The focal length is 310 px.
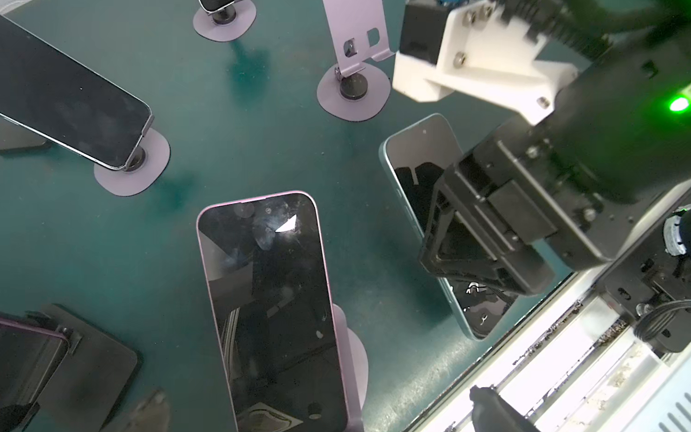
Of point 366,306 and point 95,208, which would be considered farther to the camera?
point 95,208

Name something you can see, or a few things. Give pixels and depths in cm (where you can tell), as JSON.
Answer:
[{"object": "teal-edged phone", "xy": [416, 155]}, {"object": "lilac stand", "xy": [354, 353]}, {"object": "pink-edged phone", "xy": [271, 310], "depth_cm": 17.9}, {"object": "green mat", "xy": [146, 271], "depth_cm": 29.0}, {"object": "long phone", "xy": [31, 83], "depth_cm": 24.1}, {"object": "black stand", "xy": [94, 357], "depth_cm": 25.2}]

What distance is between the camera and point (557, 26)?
144mm

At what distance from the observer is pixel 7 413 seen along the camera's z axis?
196 mm

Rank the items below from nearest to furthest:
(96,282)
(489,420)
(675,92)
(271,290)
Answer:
(489,420) < (675,92) < (271,290) < (96,282)

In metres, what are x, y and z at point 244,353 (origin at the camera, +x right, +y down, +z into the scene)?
(-0.062, 0.077, 0.180)

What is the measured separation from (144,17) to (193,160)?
249 millimetres

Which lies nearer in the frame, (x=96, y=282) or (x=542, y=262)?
(x=542, y=262)

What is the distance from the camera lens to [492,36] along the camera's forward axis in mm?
162

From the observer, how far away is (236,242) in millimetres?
174

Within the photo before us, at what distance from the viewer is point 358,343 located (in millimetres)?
271

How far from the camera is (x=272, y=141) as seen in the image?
1.150ft

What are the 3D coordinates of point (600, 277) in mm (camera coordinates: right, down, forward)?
(224, 52, 298)

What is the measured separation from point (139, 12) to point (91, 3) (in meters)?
0.083

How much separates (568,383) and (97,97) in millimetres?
468

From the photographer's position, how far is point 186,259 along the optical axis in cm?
29.6

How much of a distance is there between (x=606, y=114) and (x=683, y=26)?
2.8cm

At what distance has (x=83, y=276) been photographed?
28.7 centimetres
